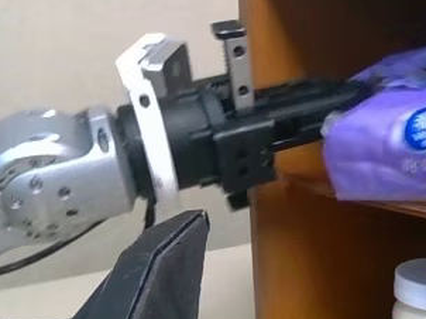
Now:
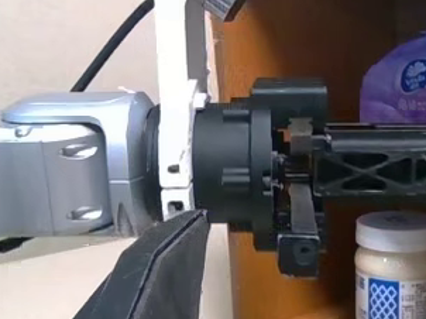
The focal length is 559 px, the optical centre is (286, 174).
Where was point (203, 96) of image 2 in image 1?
moved
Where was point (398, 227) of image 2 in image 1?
out of view
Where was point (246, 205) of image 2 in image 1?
moved
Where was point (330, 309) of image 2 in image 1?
out of view
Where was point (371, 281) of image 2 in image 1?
out of view
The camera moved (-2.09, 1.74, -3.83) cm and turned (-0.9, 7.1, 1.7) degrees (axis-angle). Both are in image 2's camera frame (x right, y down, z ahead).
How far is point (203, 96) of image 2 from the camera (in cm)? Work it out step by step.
Match in image 1: it moved, so can't triangulate
Depth ~ 21.6 cm
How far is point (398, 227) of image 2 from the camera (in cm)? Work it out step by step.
Match in image 1: out of view, so can't triangulate
Depth ~ 34.2 cm
